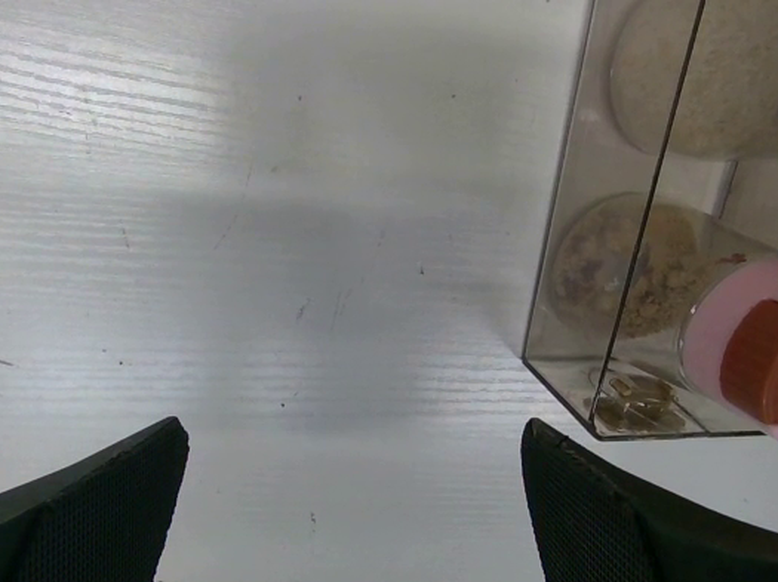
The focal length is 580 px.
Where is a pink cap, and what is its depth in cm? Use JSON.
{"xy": [774, 356], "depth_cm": 14.6}
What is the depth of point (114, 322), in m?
0.218
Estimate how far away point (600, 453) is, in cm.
28.8
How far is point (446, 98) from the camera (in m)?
0.208
